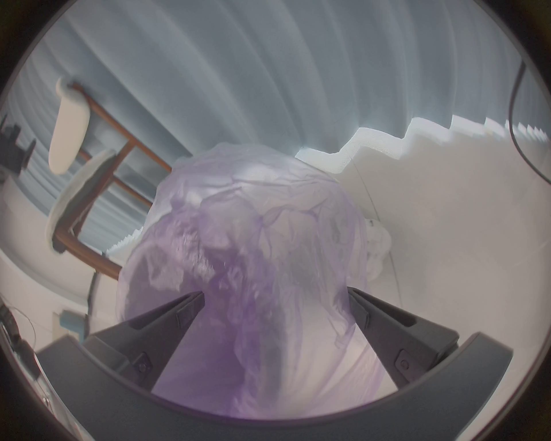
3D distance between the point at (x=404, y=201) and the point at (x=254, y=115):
38.1 centimetres
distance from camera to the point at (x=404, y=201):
24.3 centimetres
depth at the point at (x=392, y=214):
24.7 centimetres
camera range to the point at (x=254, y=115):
30.5 centimetres
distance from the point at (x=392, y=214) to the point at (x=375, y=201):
4.6 centimetres
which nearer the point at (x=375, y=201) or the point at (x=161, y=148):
the point at (x=375, y=201)
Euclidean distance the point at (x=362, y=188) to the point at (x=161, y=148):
63.0 centimetres
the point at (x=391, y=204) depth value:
25.6 centimetres
